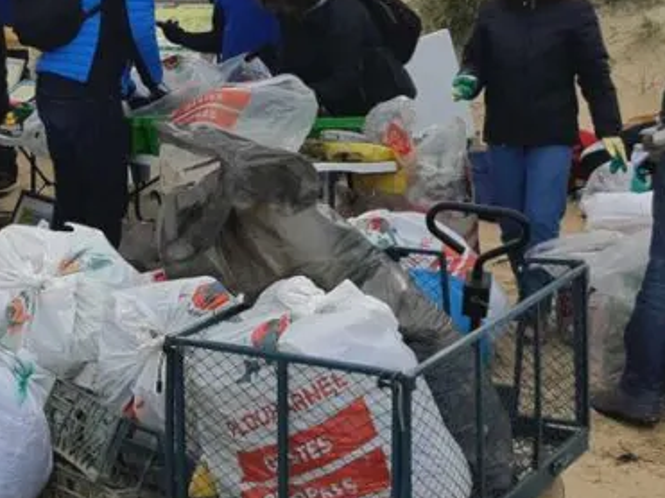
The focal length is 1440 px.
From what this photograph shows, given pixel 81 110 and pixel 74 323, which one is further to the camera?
pixel 81 110

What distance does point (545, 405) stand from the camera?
395 centimetres

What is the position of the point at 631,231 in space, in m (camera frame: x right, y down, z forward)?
(1.19, -0.07, 5.88)

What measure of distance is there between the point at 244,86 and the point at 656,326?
1.75 meters

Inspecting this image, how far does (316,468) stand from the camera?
3142 mm

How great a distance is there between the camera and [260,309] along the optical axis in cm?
351

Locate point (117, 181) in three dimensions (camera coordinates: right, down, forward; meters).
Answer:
(-0.83, -0.26, 5.52)

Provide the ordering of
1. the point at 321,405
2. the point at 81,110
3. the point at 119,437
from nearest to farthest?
the point at 321,405
the point at 119,437
the point at 81,110

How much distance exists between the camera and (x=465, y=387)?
3360mm

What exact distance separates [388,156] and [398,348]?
2.58 metres

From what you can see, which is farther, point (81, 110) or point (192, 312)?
point (81, 110)

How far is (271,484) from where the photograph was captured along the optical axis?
3.20m

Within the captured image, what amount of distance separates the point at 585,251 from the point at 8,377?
8.76 feet

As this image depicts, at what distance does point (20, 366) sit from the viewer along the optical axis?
3.79m

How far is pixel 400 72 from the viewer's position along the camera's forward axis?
636 cm

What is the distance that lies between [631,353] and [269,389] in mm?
2313

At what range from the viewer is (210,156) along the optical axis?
474 cm

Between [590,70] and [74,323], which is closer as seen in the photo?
[74,323]

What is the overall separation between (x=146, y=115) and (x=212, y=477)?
277cm

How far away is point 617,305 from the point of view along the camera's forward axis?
17.6 ft

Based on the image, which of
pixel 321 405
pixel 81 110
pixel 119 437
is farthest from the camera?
pixel 81 110

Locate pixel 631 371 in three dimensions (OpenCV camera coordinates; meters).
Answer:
(1.04, 0.43, 5.18)

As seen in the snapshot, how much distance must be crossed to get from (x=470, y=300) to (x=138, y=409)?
0.99 m
